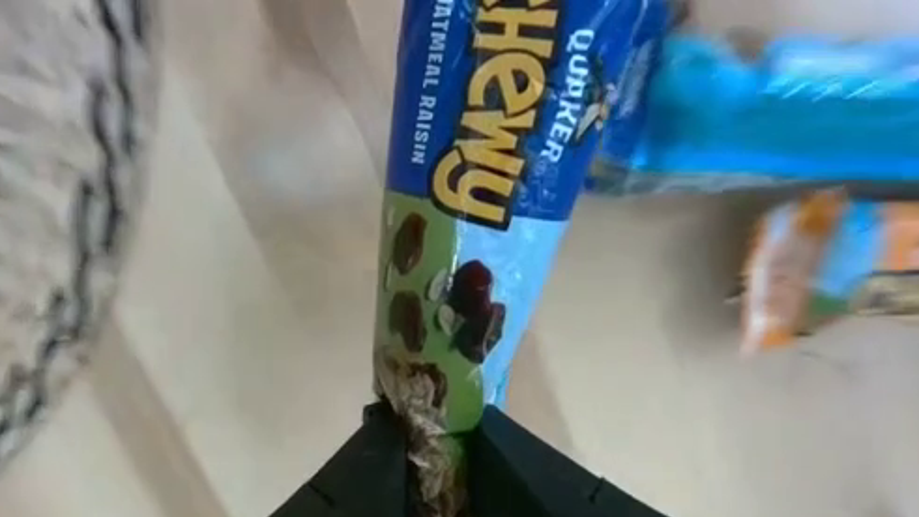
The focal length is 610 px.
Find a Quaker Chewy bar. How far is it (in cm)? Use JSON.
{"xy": [889, 259], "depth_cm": 12.3}
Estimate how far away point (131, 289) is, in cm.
15.9
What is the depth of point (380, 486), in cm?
7.4
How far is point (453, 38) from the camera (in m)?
0.08
